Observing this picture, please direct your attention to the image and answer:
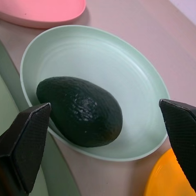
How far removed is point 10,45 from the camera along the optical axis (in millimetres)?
187

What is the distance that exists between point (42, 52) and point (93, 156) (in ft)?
0.418

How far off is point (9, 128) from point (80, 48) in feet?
0.619

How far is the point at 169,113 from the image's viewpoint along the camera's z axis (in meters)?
0.095

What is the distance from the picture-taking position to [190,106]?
8.3 centimetres

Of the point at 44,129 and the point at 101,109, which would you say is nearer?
the point at 44,129

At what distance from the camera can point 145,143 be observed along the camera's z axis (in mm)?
178

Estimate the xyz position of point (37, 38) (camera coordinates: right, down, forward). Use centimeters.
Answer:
(-6.6, -6.5, 17.0)

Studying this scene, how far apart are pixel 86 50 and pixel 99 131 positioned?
0.482 feet

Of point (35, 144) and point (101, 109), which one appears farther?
point (101, 109)

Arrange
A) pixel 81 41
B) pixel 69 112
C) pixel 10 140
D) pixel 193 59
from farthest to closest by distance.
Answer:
pixel 193 59
pixel 81 41
pixel 69 112
pixel 10 140

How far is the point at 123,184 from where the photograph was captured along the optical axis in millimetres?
161

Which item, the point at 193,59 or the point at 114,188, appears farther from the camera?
the point at 193,59

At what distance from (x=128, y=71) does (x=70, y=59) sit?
0.093 meters

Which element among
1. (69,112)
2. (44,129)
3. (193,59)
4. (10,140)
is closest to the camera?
(10,140)

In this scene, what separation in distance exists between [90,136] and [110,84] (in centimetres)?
11.4

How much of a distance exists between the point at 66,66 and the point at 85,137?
11.0 centimetres

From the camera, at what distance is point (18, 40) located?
0.645 feet

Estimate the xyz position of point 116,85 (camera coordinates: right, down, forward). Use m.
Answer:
(0.026, -0.017, 0.233)

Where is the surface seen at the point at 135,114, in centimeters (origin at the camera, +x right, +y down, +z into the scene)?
(5.0, 2.2, 21.8)

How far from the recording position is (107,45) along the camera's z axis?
0.254 meters

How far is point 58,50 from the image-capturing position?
0.675 ft

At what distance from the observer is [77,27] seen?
22.1cm
